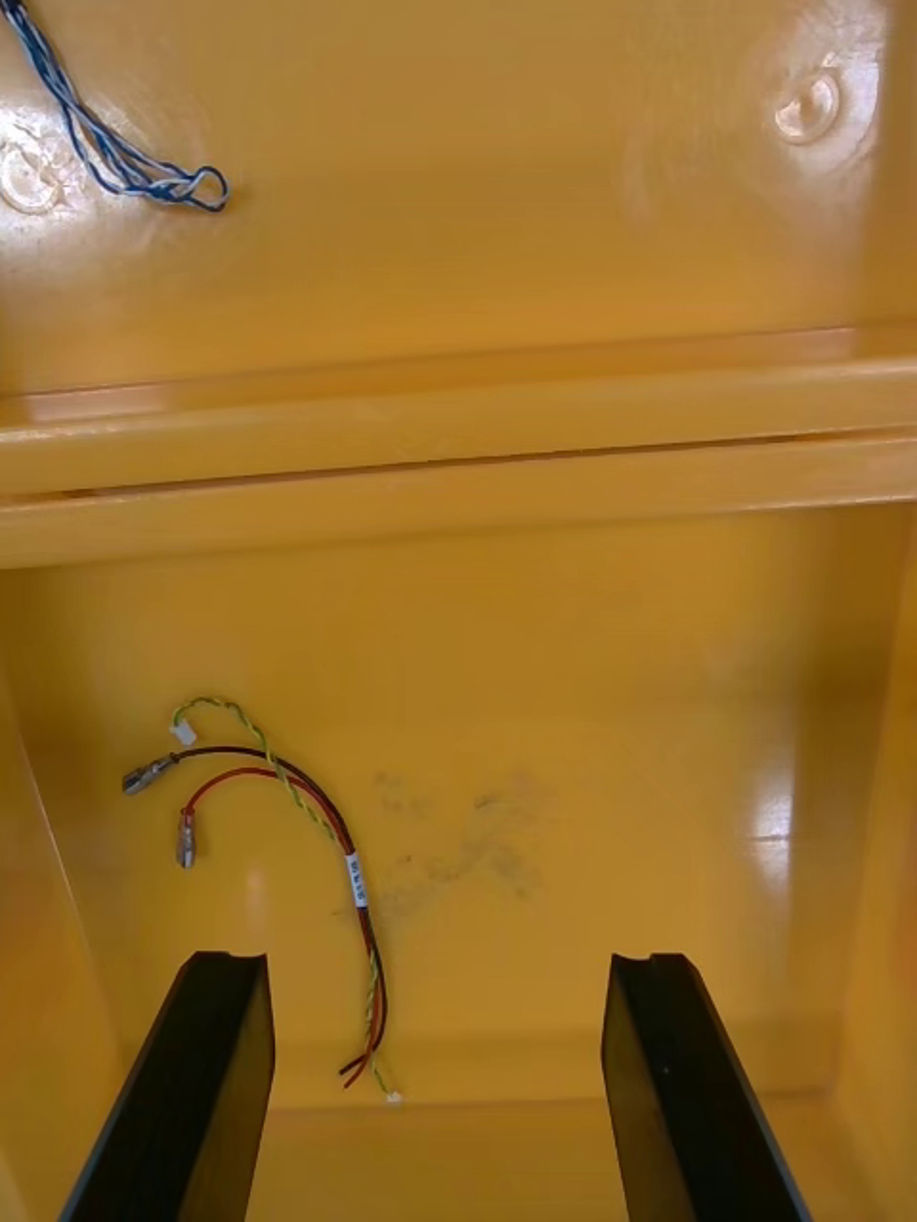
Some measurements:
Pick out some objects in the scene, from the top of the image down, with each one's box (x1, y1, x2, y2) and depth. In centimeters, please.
1. yellow plastic bin: [0, 0, 917, 1222], 16.2 cm
2. blue and white cable: [0, 0, 229, 212], 19.8 cm

